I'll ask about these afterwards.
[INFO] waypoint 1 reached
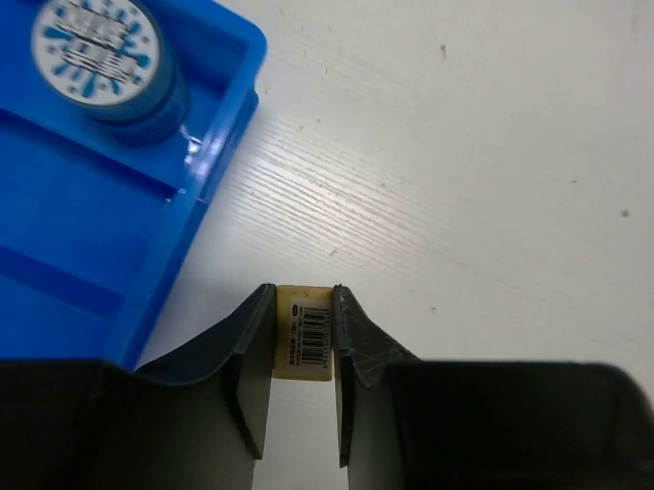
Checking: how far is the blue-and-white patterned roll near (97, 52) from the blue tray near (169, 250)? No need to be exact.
0.11 m
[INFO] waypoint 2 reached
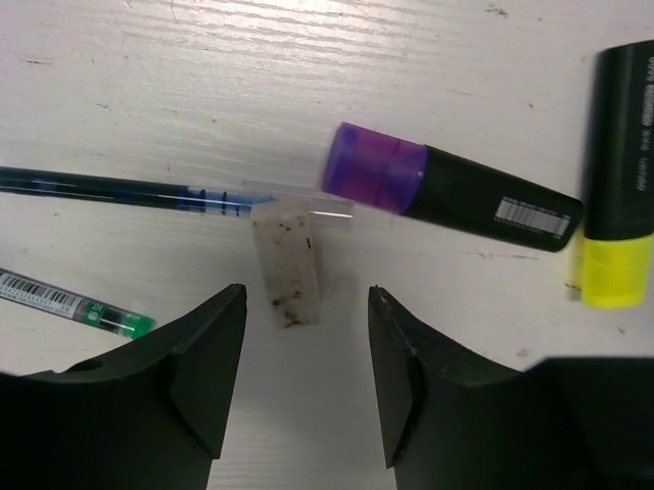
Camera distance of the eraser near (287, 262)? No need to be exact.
0.15 m
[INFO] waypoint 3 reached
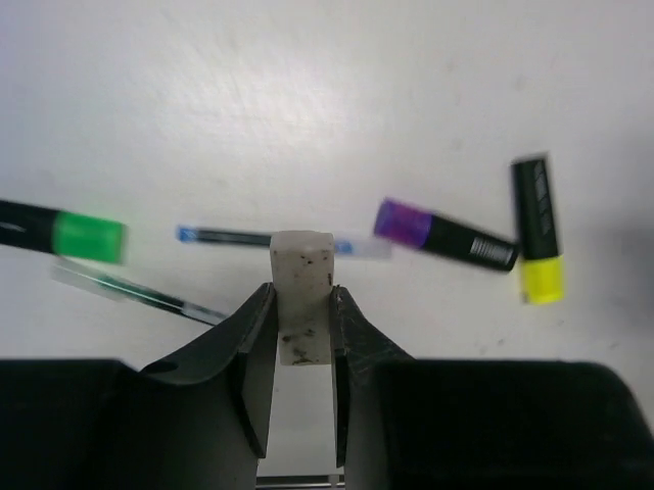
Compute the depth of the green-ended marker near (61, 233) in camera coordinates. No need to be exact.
0.23 m
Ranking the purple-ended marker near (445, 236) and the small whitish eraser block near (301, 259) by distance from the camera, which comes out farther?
the purple-ended marker
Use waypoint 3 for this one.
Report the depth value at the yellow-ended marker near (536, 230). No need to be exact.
0.28 m
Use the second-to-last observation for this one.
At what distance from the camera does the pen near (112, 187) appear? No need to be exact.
0.15 m
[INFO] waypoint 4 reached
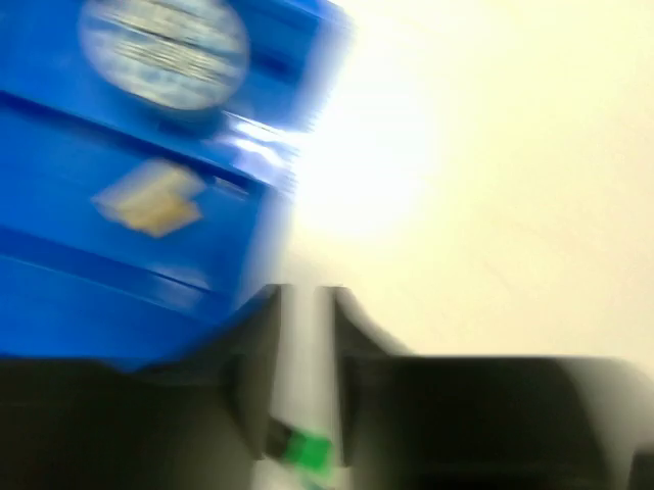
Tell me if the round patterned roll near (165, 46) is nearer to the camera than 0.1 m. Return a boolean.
false
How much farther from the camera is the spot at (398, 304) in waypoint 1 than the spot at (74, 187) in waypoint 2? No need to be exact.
0.16 m
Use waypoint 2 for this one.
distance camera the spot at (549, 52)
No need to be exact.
0.15 m
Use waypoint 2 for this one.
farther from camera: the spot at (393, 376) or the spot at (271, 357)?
the spot at (271, 357)
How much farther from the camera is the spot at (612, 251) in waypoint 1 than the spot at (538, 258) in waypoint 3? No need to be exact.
0.06 m
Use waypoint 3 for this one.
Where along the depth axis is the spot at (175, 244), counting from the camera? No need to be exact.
0.26 m
